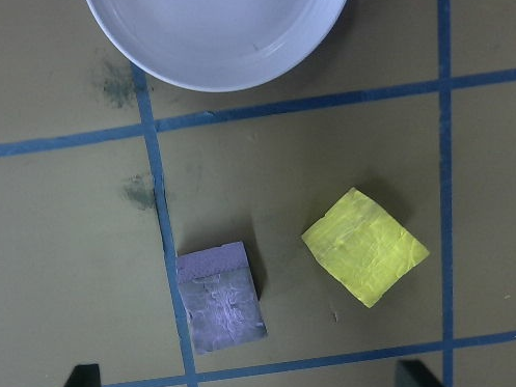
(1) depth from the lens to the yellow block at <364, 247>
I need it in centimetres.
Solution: 35.9
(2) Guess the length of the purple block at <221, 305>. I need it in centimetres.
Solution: 8.1
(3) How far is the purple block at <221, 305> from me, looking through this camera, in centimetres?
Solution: 37.0
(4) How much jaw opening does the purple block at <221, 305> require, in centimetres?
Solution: 5.6
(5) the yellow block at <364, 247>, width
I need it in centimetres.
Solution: 7.8
